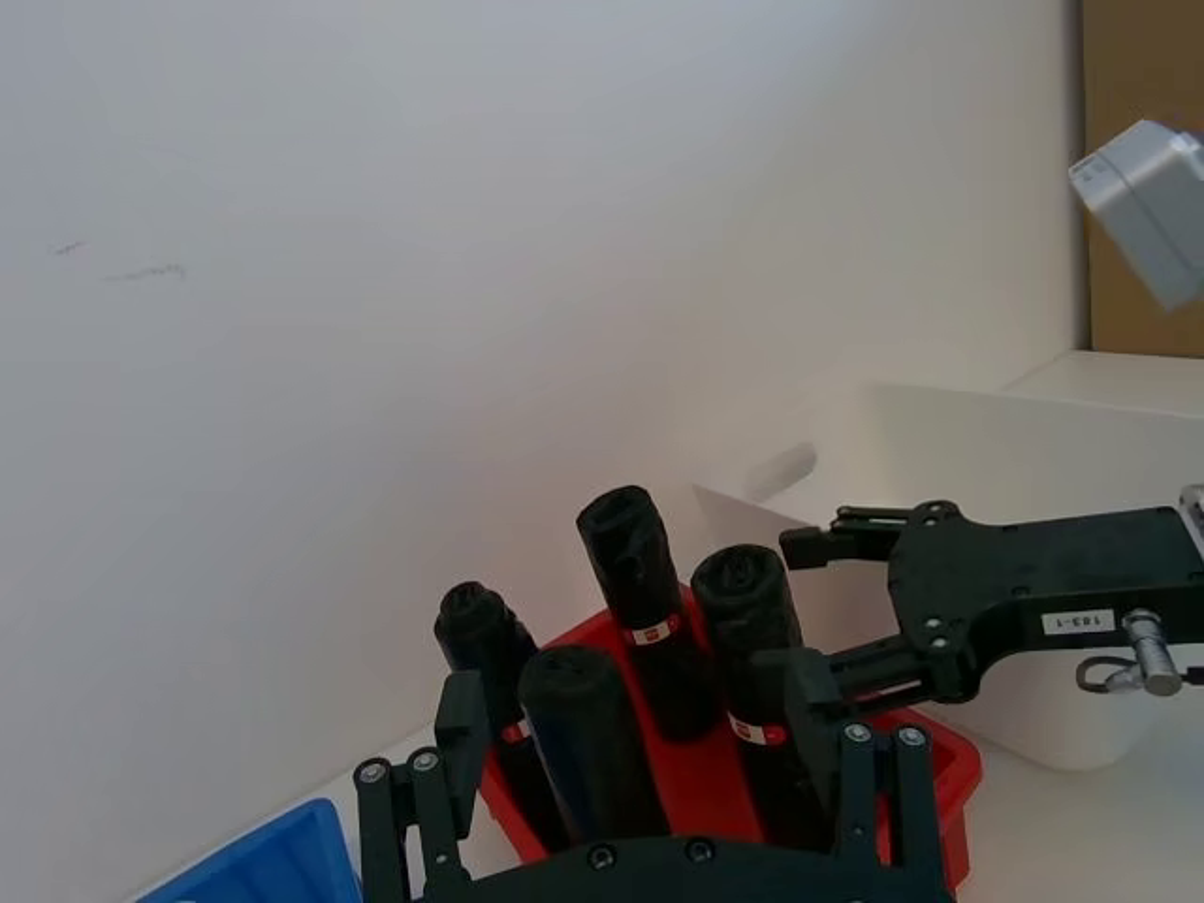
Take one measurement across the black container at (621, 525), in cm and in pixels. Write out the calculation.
Physical size ≈ 3.8 cm
Edges: (619, 627), (682, 603)
Apparent size = √((682 − 619)² + (627 − 603)²) = 67 px
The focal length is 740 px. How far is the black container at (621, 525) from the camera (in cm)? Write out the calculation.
Distance from the camera = focal length × physical size ÷ apparent size = 740 × 3.8 ÷ 67 = 42.0 cm
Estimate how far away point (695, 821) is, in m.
0.401
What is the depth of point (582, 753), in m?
0.277
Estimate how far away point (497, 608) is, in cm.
36.3
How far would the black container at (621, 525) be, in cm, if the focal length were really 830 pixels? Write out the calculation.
Distance from the camera = focal length × physical size ÷ apparent size = 830 × 3.8 ÷ 67 = 47.1 cm
